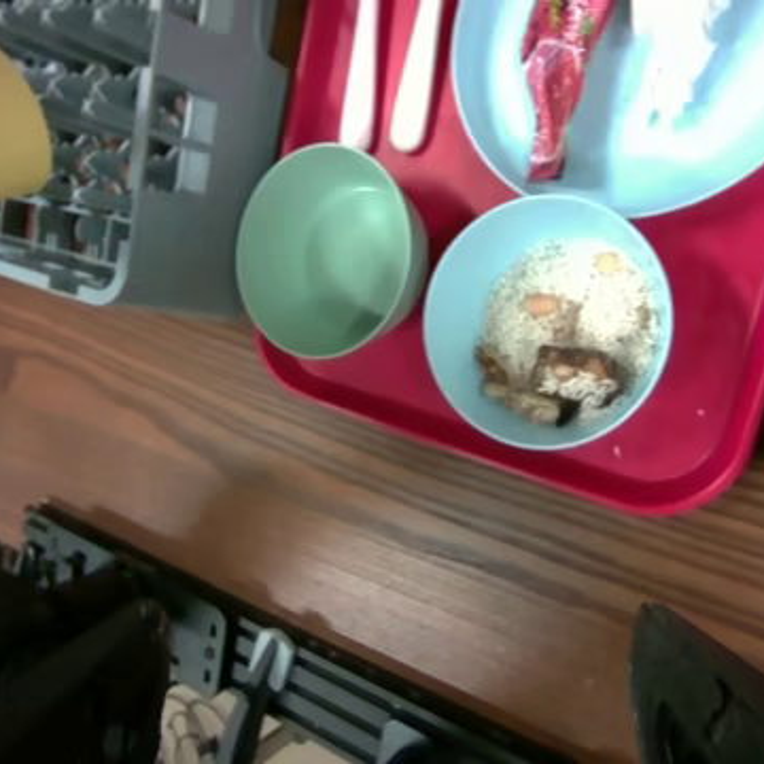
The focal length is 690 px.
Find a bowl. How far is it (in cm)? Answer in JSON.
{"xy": [533, 221], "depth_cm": 34.3}
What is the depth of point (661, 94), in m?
0.332
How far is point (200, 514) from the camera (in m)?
0.508
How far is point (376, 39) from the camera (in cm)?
40.5
